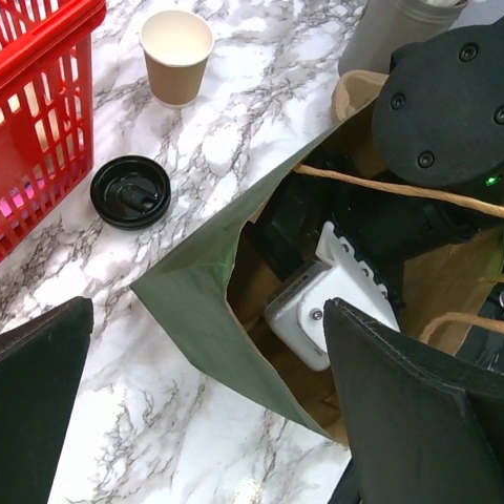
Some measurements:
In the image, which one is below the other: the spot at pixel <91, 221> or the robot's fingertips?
the robot's fingertips
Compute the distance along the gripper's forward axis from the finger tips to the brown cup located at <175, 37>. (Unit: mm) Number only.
436
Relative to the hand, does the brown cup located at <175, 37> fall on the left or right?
left
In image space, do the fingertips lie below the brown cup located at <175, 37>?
yes
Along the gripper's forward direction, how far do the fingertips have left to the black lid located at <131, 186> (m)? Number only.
0.296
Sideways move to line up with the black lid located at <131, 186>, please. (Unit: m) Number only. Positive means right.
-0.103
